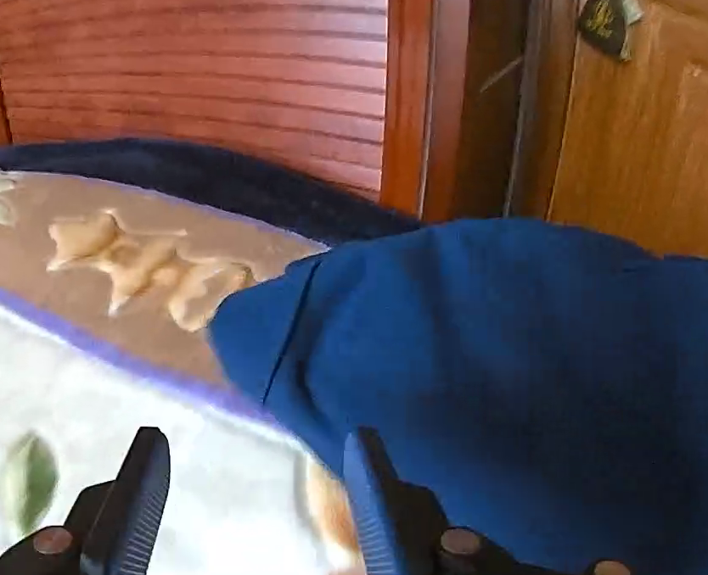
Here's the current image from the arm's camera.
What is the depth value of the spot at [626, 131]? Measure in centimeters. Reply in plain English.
It's 82.0 centimeters away.
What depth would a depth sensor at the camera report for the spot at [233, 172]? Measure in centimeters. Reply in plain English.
Around 47.0 centimeters.
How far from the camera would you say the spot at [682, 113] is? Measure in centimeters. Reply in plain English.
Close to 75.5 centimeters.
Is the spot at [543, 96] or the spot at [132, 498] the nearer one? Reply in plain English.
The closer one is the spot at [132, 498].
